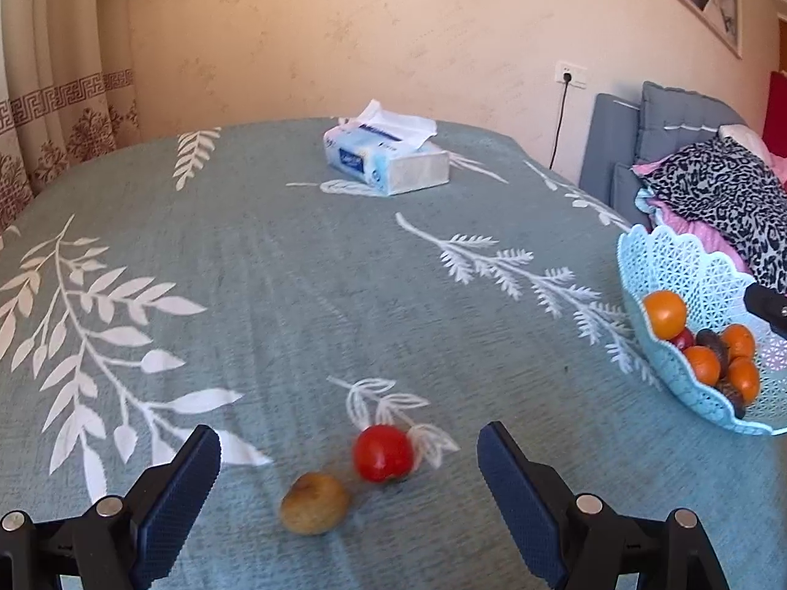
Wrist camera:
Question: Does the small red fruit located at x=381, y=451 surpass 14 mm in width? Reply YES or NO.
Answer: YES.

Question: distance from camera to the small brown fruit located at x=316, y=500? Answer in mm. Roughly is fine. Leave out the unit.
Answer: 134

Question: dist the small brown fruit located at x=316, y=500 to the small red fruit located at x=381, y=451? Answer in mm. Roughly is fine. Leave out the unit.
Answer: 35

Question: Need depth of the tissue box from the camera. Answer in mm. Roughly is fine. Leave out the unit.
Answer: 355

Question: Of the basket and the small red fruit located at x=381, y=451, which one is farther from the camera?
Answer: basket

